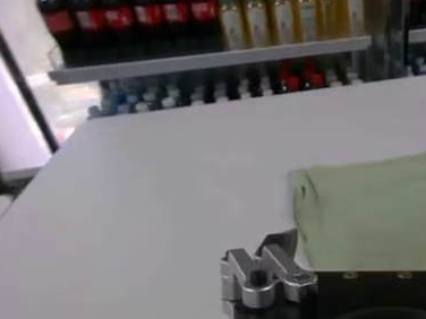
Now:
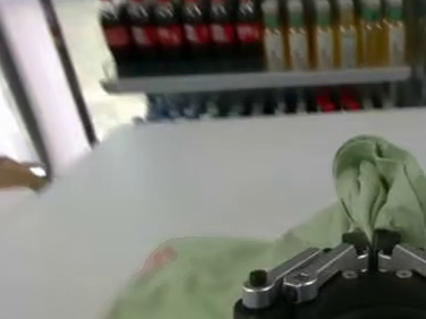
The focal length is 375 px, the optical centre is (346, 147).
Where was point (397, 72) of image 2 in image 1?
[358, 42]
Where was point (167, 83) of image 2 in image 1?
[120, 69]
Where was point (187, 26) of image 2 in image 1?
[137, 7]
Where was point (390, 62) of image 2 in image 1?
[350, 32]
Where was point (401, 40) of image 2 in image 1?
[360, 8]
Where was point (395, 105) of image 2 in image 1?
[360, 77]
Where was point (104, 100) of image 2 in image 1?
[53, 89]
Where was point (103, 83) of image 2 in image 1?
[50, 73]
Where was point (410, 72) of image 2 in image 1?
[371, 41]
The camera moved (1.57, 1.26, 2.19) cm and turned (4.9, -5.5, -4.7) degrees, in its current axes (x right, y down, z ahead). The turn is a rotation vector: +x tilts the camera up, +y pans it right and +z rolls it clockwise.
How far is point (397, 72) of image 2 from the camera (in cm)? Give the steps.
Same point in image 1: (358, 42)
Lens distortion: small
Corrected for the turn = (358, 42) rotated by (-4.9, 5.5, 4.7) degrees = (401, 78)
Shift in y = 78 - 72 = 6 px, too small to triangulate
Estimated depth ≈ 112.0 cm
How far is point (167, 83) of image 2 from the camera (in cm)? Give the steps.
Same point in image 1: (120, 69)
Lens distortion: small
Corrected for the turn = (120, 69) rotated by (-4.9, 5.5, 4.7) degrees = (175, 89)
Shift in x = 175 - 167 = 8 px, too small to triangulate
Estimated depth ≈ 105.4 cm
